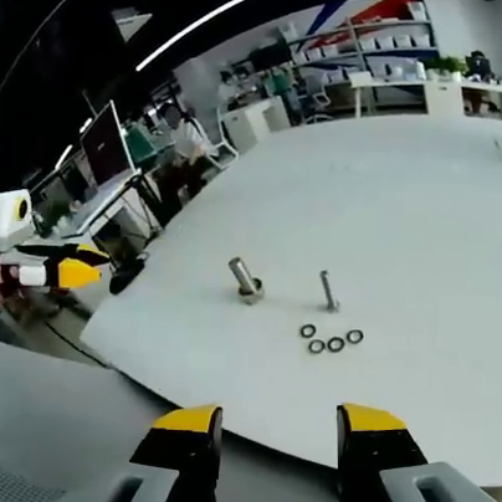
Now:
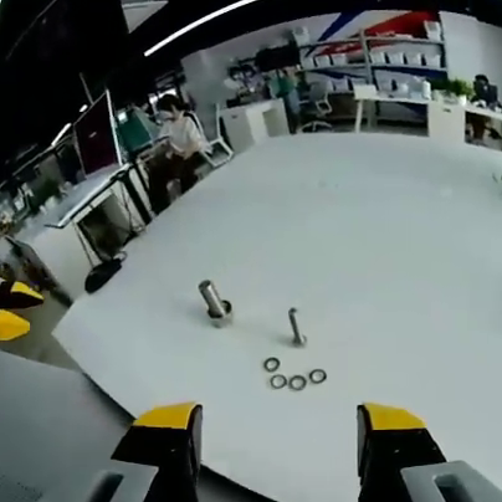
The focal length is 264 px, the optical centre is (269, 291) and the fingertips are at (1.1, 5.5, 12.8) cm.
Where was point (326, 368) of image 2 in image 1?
[362, 328]
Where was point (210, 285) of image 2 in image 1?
[240, 261]
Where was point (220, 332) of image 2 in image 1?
[252, 308]
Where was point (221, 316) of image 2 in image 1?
[252, 293]
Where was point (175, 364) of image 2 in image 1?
[210, 345]
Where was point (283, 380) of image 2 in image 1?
[321, 344]
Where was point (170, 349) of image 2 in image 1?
[204, 332]
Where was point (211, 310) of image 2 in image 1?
[242, 287]
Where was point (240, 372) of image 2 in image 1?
[276, 343]
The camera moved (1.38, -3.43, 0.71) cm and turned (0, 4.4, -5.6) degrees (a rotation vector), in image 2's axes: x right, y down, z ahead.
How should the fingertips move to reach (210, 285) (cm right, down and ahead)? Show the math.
In image 1: (240, 261)
Lens distortion: small
Without the rotation = (240, 261) rotated by (0, -4.4, 5.6) degrees = (222, 257)
Shift in y = 257 - 285 = -28 px
Pixels from centre = 257 - 291 = -34 px
Depth = (focal length * move down - pixels from centre * move ahead) / shift = (264 * (-3.43) - (-34) * 0.71) / (-28) = (-905.52 - (-24.14)) / (-28) = -881.38 / (-28) = 31.5 cm
Right of the camera = (x - centre x) * depth / focal length = (210 - 269) * 31.5 / 264 = -7.0 cm
Down from the camera = (y - centre y) * depth / focal length = (285 - 291) * 31.5 / 264 = -0.7 cm
Offset = (right, down, depth) - fingertips = (-7.0, -0.7, 31.5) - (1.1, 5.5, 12.8) = (-8.1, -6.2, 18.7) cm
Between the fingers? no
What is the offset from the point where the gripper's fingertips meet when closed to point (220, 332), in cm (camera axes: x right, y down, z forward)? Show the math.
In image 1: (252, 308)
Lens distortion: small
Without the rotation = (252, 308) rotated by (0, -4.4, 5.6) degrees = (230, 305)
Shift in y = 305 - 332 = -27 px
Pixels from centre = 305 - 291 = 14 px
Depth = (focal length * move down - pixels from centre * move ahead) / shift = (264 * (-3.43) - 14 * 0.71) / (-27) = (-905.52 - 9.94) / (-27) = -915.46 / (-27) = 33.9 cm
Right of the camera: about -6.4 cm
Down from the camera: about 5.4 cm
Offset = (right, down, depth) - fingertips = (-6.4, 5.4, 33.9) - (1.1, 5.5, 12.8) = (-7.5, -0.1, 21.1) cm
Between the fingers? no
